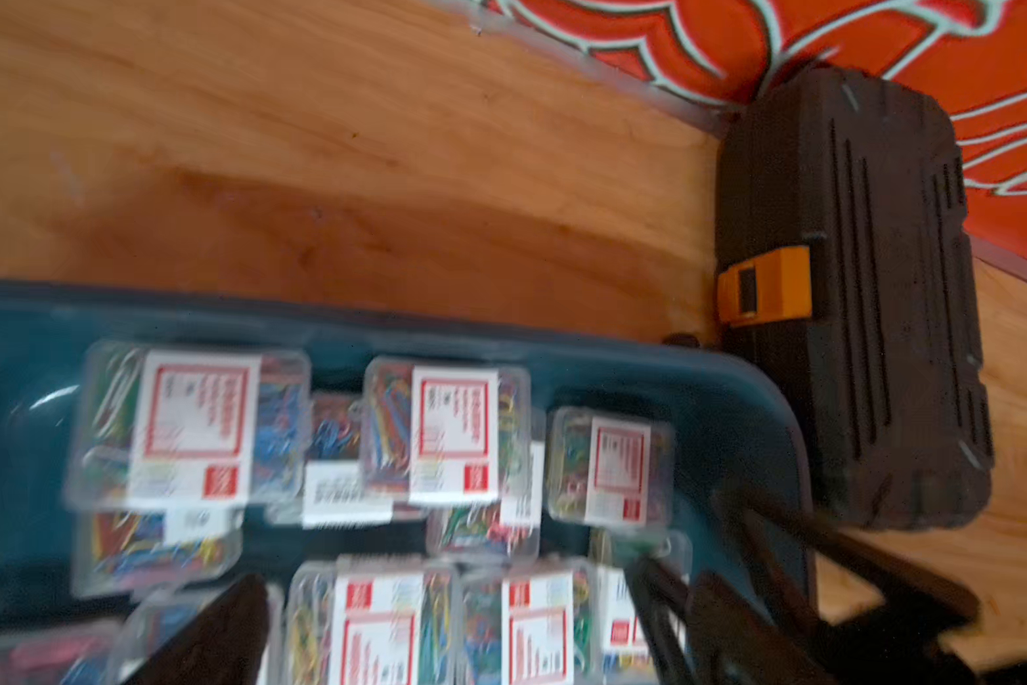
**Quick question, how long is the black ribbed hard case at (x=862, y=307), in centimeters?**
24.4

